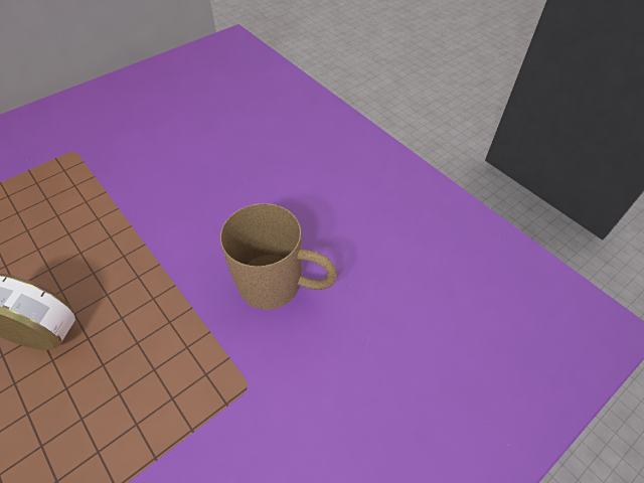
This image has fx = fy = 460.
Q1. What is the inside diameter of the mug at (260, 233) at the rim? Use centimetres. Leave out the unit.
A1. 7.2

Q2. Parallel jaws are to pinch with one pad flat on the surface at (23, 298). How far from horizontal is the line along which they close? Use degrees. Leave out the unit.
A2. 57

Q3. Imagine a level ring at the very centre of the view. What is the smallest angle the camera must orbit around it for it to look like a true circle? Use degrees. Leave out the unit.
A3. 37

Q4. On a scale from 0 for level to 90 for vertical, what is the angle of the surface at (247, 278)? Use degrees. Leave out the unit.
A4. 89

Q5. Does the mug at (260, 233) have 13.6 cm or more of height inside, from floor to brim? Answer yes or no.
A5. no

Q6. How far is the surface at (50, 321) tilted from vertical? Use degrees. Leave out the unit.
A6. 17

